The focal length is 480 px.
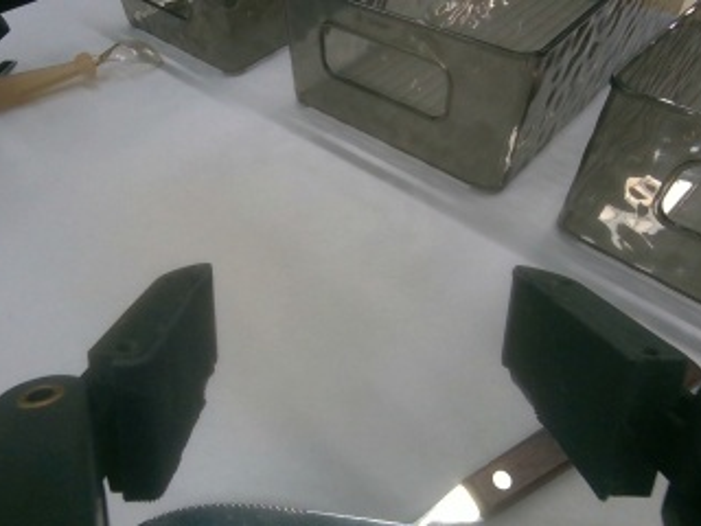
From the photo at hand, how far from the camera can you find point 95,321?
20.9cm

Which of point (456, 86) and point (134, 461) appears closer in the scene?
point (134, 461)

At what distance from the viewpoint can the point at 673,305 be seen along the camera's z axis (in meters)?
0.21

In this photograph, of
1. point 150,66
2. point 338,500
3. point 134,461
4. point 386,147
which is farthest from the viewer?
point 150,66

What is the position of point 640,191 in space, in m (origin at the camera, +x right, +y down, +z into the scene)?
(0.114, -0.028, 0.196)

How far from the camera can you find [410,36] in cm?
22.1

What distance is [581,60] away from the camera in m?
0.24

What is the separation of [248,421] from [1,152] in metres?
0.26

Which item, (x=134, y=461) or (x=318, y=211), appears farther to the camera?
(x=318, y=211)

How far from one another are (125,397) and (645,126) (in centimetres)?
19.3

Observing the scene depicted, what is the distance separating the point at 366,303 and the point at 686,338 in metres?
0.13

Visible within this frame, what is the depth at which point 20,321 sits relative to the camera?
21.0 centimetres

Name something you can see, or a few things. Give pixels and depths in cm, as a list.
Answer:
- knife [493, 483]: 15.9 cm

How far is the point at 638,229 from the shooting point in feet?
0.68

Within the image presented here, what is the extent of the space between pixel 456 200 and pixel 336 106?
0.316 ft

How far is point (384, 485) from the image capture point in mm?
165

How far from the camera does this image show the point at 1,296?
218mm

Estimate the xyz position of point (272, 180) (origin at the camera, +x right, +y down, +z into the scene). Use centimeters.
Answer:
(-4.4, -4.6, 26.7)
